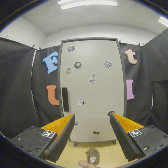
How far does the point at column 49, row 82 lie from the point of view of this shot?
=> about 111.6 cm
Work out how much farther the point at column 48, row 42 lies from the camera than the point at column 48, row 60 does.
=> about 46.7 cm
From the camera, how far is the point at column 129, row 77?
=> about 105.0 cm
I want to know how far the point at column 149, row 105 is from the camera.
=> about 79.5 cm
Estimate the camera's range to the point at column 55, row 60.
=> about 111.6 cm
From the point at column 129, row 77, how far is the point at column 48, row 42?
=> about 219.8 cm
Let me know the depth of the point at column 37, row 90.
=> about 110.0 cm
Give an estimate of the distance between the point at column 55, row 60 and the point at column 48, row 60.
=> about 16.3 cm
